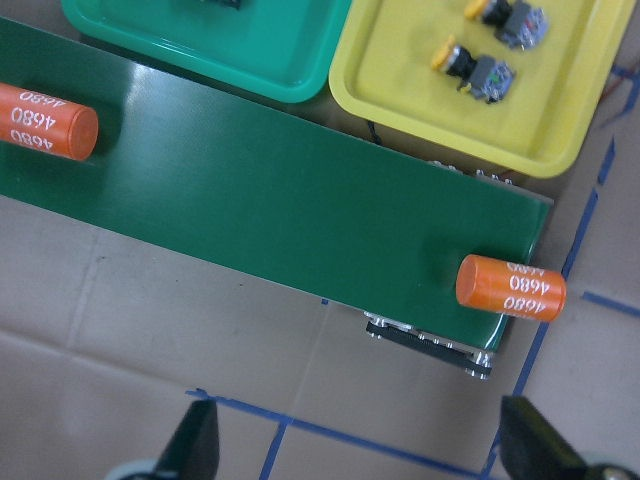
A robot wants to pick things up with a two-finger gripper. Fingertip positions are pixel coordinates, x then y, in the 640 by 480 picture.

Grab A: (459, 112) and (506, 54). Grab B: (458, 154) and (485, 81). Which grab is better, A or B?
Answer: A

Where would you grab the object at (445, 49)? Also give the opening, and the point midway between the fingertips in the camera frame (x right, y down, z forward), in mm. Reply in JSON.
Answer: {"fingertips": [[455, 101], [480, 48]], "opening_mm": 58, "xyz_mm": [146, -166, 474]}

